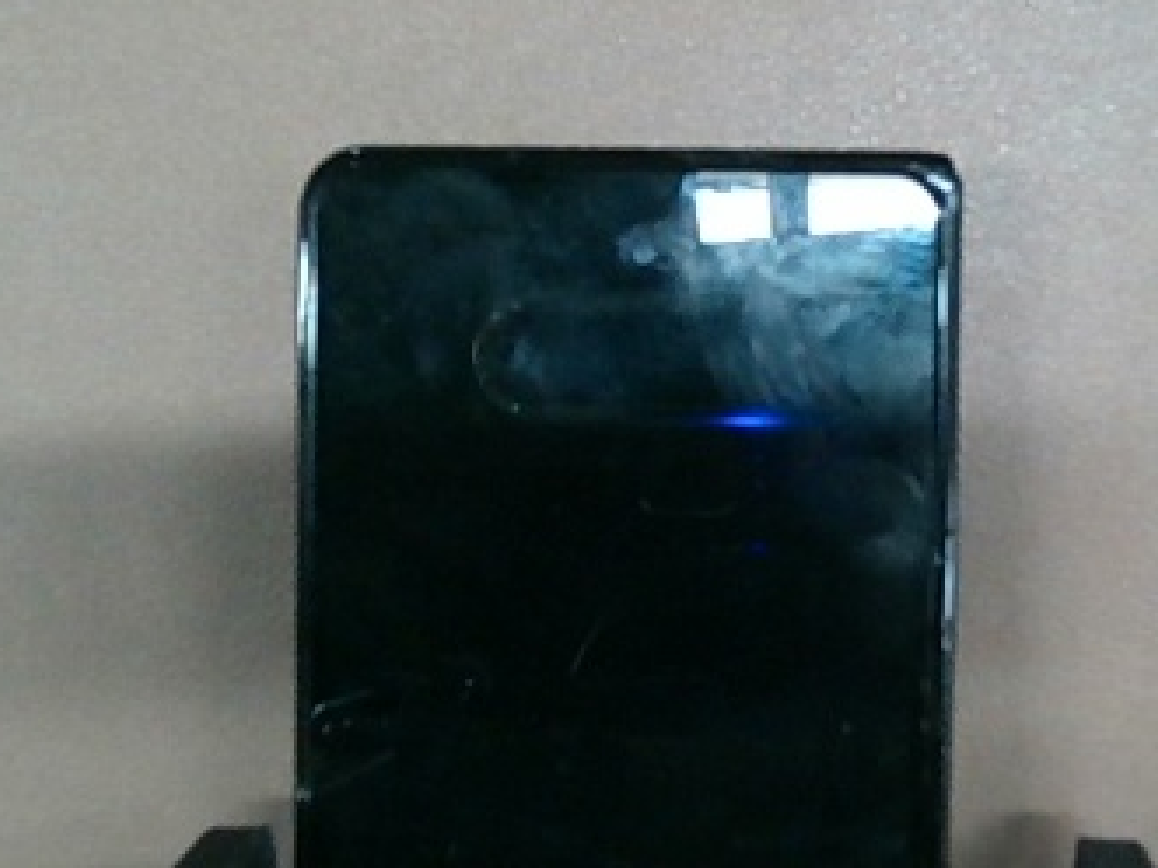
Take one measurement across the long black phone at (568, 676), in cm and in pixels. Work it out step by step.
Actual size ≈ 6.6 cm
Edges: (300, 675), (951, 678)
Apparent size = √((951 - 300)² + (678 - 675)²) = 651 px
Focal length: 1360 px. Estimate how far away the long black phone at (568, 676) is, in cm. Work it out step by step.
Distance from the camera = focal length × actual size / apparent size = 1360 × 6.6 / 651 = 13.8 cm
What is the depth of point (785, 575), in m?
0.138
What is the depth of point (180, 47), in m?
0.155
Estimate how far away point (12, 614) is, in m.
0.157
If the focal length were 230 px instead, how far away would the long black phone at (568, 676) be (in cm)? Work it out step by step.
Distance from the camera = focal length × actual size / apparent size = 230 × 6.6 / 651 = 2.3 cm
